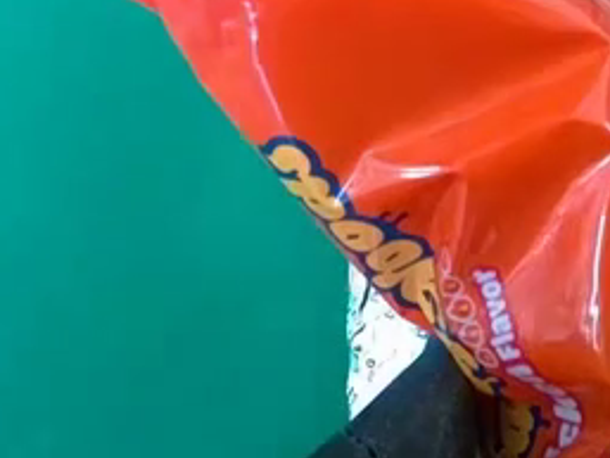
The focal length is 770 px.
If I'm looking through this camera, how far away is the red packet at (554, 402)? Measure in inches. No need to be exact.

It's 3 in away.

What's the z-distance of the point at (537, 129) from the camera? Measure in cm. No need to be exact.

Roughly 7 cm.

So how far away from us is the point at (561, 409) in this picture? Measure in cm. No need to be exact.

7 cm, roughly.

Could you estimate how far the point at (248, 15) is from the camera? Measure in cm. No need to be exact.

Maybe 7 cm.

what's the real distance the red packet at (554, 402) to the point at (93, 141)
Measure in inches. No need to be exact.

Somewhere around 9 in.

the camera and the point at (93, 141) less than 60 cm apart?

yes

